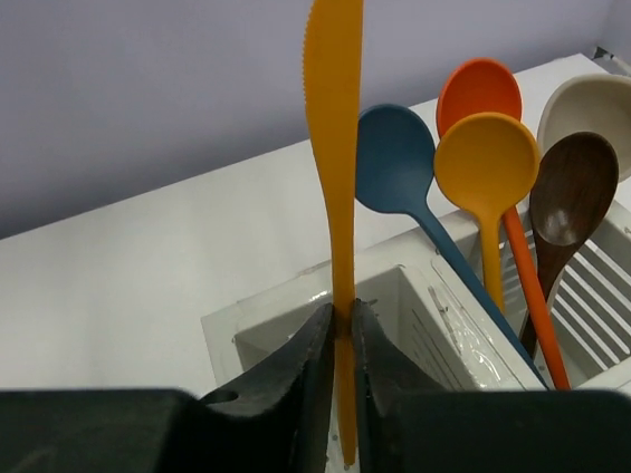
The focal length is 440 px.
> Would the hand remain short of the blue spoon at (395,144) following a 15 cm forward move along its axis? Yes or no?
No.
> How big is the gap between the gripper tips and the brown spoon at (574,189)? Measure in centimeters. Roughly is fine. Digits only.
11
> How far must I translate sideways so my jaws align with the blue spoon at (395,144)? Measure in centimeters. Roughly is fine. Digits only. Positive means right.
2
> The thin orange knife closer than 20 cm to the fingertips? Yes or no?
Yes.
